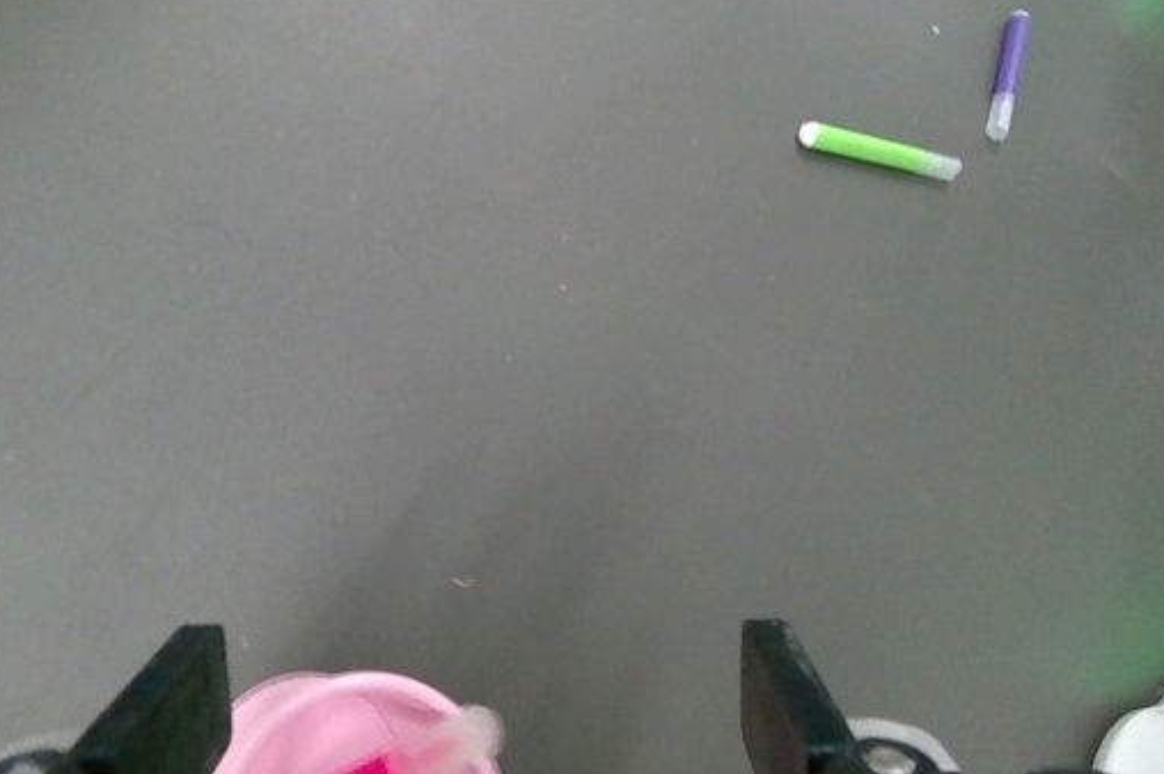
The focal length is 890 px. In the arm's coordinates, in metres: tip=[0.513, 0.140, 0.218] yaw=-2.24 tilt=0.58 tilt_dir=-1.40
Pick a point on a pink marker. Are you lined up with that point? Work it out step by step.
Pink marker: at (468, 736)
Spot straight below the gripper: (303, 667)
Error right in the image ≈ 0.040 m
Error up in the image ≈ -0.021 m
Image right, in the arm's axes = (cos(yaw), sin(yaw)) = (cos(-2.24), sin(-2.24)) = (-0.620, -0.784)
Image up, in the arm's axes = (-sin(yaw), cos(yaw)) = (0.784, -0.620)
Move = error right × image right + error up × image up = 0.040 × (-0.620, -0.784) + (-0.021) × (0.784, -0.620) = (-0.041, -0.018) m
Goal = tip + move = (0.513, 0.140) + (-0.041, -0.018) = (0.472, 0.122) m
Length of the move = √((-0.041)² + (-0.018)²) = 0.045 m
Lined up (within 0.02 m)? 0.045 ≥ 0.02, so no
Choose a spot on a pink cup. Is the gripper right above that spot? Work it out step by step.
Pink cup: at (303, 724)
Spot straight below the gripper: (303, 667)
Error right in the image ≈ -0.004 m
Error up in the image ≈ -0.020 m
Image right, in the arm's axes = (cos(yaw), sin(yaw)) = (cos(-2.24), sin(-2.24)) = (-0.620, -0.784)
Image up, in the arm's axes = (-sin(yaw), cos(yaw)) = (0.784, -0.620)
Move = error right × image right + error up × image up = -0.004 × (-0.620, -0.784) + (-0.020) × (0.784, -0.620) = (-0.013, 0.016) m
Goal = tip + move = (0.513, 0.140) + (-0.013, 0.016) = (0.500, 0.156) m
Length of the move = √((-0.013)² + 0.016²) = 0.021 m
Lined up (within 0.02 m)? 0.021 ≥ 0.02, so no
